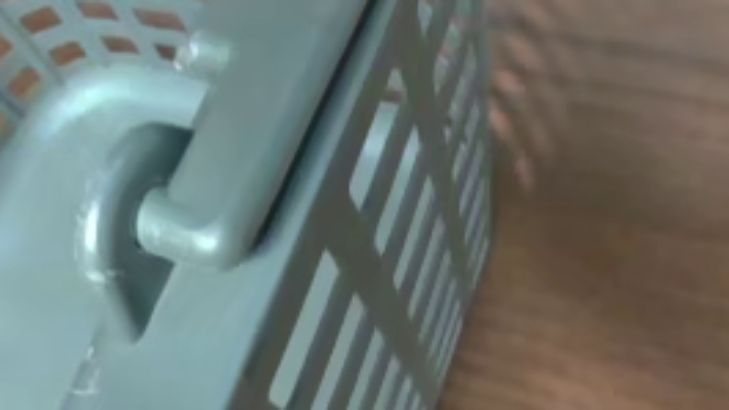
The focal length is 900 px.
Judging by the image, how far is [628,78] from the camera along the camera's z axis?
1.256 ft

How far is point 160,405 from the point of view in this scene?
10.8cm

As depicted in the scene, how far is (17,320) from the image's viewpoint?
14.11 inches

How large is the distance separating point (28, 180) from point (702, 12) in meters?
0.30

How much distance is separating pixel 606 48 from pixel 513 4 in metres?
0.05

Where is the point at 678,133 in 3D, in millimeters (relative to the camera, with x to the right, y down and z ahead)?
(122, -28, 368)

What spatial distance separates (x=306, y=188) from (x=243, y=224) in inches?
0.46

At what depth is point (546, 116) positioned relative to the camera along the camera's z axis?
385 millimetres

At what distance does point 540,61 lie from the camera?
396mm

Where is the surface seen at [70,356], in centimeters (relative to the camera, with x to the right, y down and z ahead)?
(-12.0, 6.2, 35.2)

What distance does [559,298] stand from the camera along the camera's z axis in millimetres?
352

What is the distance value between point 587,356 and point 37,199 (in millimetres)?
236

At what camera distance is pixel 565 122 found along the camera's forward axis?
38.1 centimetres

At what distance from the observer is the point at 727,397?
32.4cm

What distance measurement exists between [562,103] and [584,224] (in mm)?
56

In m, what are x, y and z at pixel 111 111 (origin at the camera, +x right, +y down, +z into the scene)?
(-0.115, -0.042, 0.395)

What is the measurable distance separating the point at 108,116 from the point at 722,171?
0.26 meters

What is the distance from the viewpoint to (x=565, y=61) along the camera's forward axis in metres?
0.39
